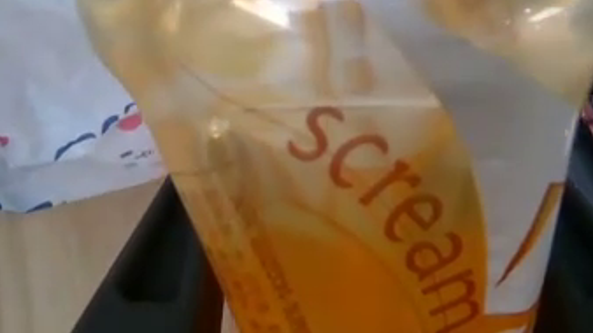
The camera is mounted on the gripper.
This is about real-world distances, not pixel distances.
**Distance from the spot at [18, 42] to the spot at [30, 139]? Round it.**
3cm

**depth from camera for the spot at [65, 86]
Round it.**
16cm

**Camera-to-spot at [25, 325] range? Round it.**
20cm

**At what distance from the camera does the spot at [57, 181] appear? Round it.**
18cm

**What depth does the camera see the spot at [25, 200] at? Round it.**
18cm

**Compute the norm of the vector from the spot at [25, 200] to the spot at [65, 86]. Round it.**
4cm

**Determine whether the spot at [27, 160] is positioned at a distance of less than 28cm from the camera.**
yes

**Would you say the spot at [30, 139] sits under 20cm away from the camera?**
yes

